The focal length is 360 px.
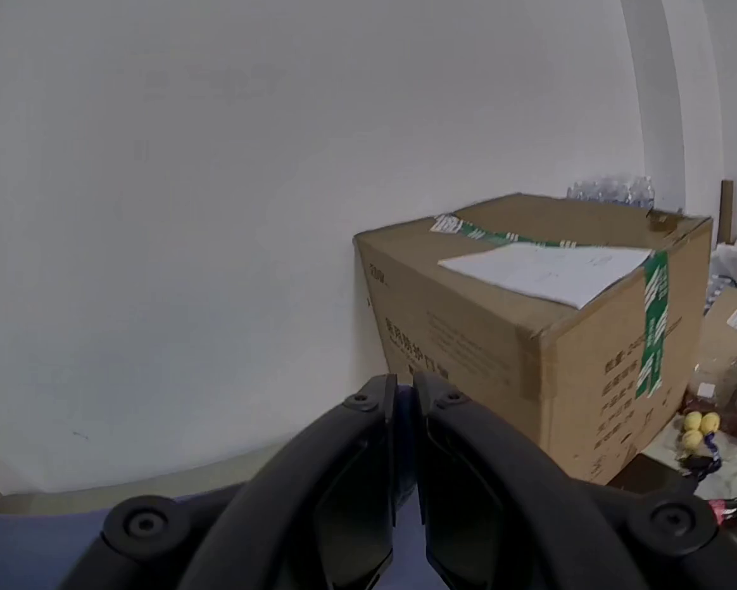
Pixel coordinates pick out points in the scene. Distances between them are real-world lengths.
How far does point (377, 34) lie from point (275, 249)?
577mm

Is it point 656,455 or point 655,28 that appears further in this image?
point 655,28

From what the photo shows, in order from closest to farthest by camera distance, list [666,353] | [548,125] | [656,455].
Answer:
[666,353] < [656,455] < [548,125]

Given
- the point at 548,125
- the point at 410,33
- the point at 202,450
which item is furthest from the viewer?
the point at 548,125

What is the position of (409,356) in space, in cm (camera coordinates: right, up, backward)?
(8.3, -13.0, -75.4)

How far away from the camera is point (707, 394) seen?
0.59 metres

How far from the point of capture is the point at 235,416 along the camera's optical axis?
88.9 centimetres

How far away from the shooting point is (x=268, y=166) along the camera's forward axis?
742mm

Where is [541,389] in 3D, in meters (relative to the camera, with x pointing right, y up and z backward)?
(0.187, -0.112, -0.366)

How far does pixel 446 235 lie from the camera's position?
0.74m

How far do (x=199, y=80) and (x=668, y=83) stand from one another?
176.2cm

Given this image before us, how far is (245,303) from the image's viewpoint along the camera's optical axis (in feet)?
2.69

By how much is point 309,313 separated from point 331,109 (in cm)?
48.6

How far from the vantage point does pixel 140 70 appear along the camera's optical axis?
0.57 meters

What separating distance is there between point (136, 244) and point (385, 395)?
31.42 inches

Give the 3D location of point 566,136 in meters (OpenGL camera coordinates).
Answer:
(0.685, 0.528, -1.027)

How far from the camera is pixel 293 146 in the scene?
74.6cm

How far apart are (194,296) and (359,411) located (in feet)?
2.59

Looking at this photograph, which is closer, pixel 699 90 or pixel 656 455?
pixel 656 455

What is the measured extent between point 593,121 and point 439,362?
1138 millimetres

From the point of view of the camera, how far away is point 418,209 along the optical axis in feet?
2.96

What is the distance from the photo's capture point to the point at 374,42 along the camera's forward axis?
721 millimetres

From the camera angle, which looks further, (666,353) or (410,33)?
(410,33)
